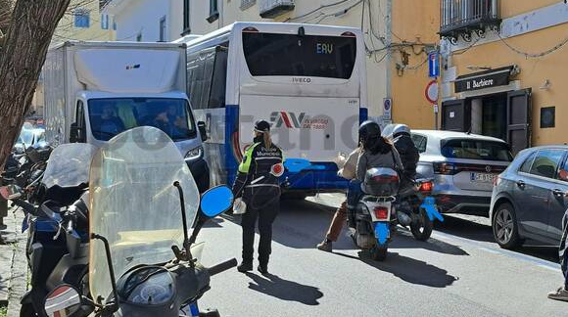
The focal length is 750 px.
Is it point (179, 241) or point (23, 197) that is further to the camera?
point (23, 197)

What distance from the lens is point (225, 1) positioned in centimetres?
3222

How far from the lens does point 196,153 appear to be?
13.8 meters

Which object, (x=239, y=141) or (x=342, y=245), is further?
(x=239, y=141)

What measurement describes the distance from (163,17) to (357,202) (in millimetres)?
33989

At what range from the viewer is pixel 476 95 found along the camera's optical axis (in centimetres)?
1916

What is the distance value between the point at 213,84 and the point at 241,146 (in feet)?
6.22

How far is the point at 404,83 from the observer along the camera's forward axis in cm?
2165

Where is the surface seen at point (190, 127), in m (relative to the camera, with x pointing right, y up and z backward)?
(-1.76, 0.58, -14.14)

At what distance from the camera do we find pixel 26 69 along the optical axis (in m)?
4.46

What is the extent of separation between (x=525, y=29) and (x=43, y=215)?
48.8 feet

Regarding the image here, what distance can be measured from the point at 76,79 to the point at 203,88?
254 cm

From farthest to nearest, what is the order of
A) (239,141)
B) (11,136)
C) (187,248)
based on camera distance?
(239,141)
(11,136)
(187,248)

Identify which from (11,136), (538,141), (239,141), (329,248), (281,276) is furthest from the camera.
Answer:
(538,141)

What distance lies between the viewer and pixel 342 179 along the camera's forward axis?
14347 millimetres

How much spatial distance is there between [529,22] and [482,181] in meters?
6.27

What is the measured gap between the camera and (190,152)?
541 inches

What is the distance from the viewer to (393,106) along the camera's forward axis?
21670mm

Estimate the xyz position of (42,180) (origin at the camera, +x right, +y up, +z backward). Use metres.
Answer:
(-1.90, -0.17, -5.92)

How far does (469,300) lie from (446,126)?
1356 centimetres

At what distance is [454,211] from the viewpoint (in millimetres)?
12288

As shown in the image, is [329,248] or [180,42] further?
[180,42]

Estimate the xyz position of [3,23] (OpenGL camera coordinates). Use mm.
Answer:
(-4122, 1978, -11018)
